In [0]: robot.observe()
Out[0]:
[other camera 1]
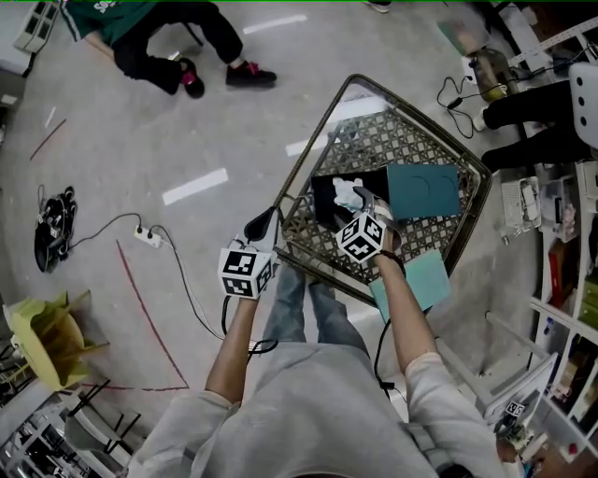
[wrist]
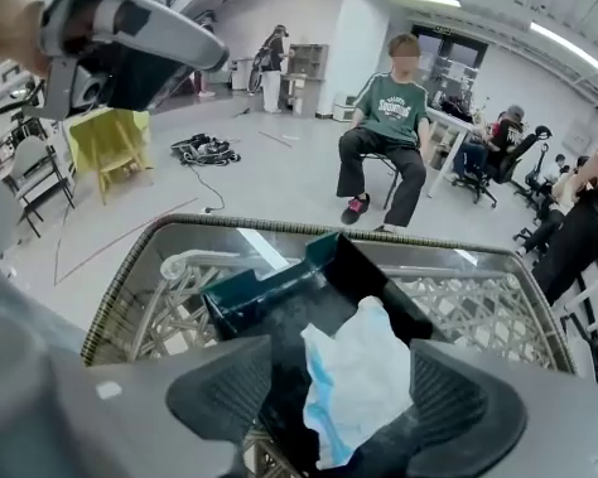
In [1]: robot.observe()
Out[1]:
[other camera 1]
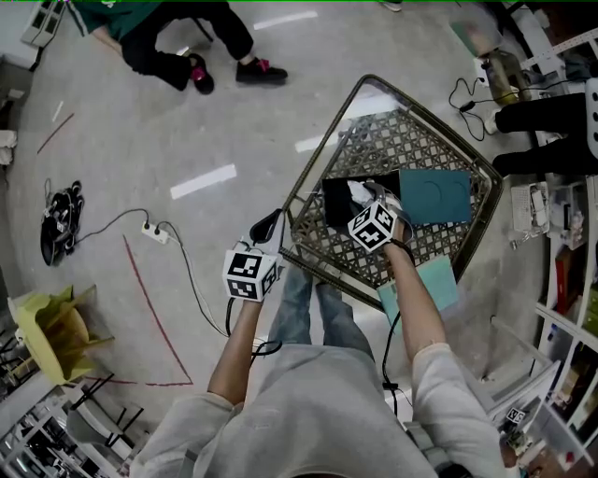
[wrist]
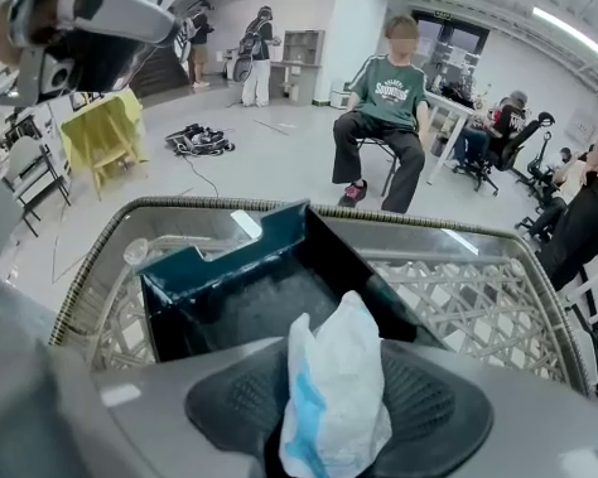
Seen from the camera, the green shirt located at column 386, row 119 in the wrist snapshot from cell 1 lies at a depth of 3.3 ft.
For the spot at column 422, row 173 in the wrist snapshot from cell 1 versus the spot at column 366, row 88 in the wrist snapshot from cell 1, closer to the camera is the spot at column 366, row 88 in the wrist snapshot from cell 1.
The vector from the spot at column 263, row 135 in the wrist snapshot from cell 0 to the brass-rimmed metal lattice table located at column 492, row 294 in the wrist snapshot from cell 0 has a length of 8.9 ft.
